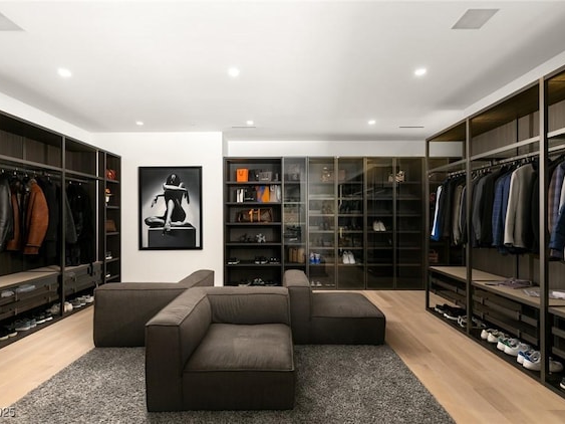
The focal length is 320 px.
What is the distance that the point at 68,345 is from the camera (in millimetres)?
3149

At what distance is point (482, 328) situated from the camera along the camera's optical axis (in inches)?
137

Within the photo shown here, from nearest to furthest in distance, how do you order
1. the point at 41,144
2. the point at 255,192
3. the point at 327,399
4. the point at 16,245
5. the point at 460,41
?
the point at 327,399, the point at 460,41, the point at 16,245, the point at 41,144, the point at 255,192

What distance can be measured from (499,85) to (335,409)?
148 inches

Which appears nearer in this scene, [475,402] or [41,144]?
[475,402]

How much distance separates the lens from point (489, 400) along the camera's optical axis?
2.21 metres

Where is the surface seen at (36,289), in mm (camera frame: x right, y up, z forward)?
(-2712, -857, 3542)

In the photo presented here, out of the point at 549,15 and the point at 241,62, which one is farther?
the point at 241,62

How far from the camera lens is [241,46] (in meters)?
2.75

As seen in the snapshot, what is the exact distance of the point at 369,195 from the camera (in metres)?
5.83

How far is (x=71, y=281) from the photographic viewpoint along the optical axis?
4.15 m

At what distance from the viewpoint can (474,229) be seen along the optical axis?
336 cm

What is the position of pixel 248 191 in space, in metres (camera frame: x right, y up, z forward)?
(-0.62, 0.37, 5.81)

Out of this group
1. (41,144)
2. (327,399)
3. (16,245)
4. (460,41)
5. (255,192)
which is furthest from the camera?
(255,192)

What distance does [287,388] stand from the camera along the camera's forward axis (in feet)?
6.58

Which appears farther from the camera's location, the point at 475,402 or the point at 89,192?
the point at 89,192

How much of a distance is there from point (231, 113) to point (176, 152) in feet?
5.13

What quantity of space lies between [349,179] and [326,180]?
42 centimetres

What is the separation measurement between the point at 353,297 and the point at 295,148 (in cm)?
333

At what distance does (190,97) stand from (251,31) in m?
1.67

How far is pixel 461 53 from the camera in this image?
2892mm

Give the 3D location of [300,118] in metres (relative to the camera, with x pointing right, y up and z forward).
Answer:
(0.26, 1.38, 4.75)

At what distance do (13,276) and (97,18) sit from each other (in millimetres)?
2992
